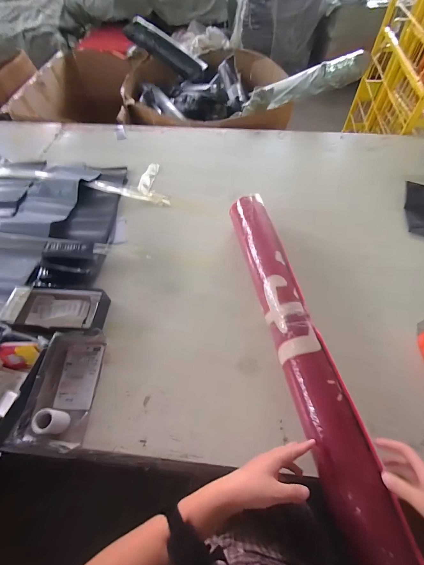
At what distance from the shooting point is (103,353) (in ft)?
1.984

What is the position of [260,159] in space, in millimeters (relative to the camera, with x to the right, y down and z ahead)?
(201, -506, 1051)

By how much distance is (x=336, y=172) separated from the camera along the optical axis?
971mm

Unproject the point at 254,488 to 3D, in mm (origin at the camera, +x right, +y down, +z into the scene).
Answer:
(59, 285, 353)

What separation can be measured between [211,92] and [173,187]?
2.791ft

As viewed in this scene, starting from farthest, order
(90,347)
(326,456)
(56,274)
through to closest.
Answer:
1. (56,274)
2. (90,347)
3. (326,456)

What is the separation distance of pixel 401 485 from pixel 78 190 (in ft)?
3.455

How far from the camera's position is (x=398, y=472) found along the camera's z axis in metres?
0.416

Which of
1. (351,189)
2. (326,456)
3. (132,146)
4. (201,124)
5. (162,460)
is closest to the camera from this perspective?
(326,456)

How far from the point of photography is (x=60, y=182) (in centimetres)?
85.2

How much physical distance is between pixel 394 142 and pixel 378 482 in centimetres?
114.9

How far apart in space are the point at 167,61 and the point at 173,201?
1.289 meters

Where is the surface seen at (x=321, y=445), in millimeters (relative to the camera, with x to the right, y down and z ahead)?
(191, 284, 444)

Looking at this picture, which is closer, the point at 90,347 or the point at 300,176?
the point at 90,347

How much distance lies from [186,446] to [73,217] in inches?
28.21

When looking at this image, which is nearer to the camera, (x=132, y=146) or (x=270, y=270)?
(x=270, y=270)

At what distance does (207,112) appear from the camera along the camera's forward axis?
1398mm

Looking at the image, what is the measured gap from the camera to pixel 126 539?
12.55 inches

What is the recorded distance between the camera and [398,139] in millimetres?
1015

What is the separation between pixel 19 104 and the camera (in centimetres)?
129.6

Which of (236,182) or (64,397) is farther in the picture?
(236,182)

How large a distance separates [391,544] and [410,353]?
0.371m

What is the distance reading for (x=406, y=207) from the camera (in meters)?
0.828
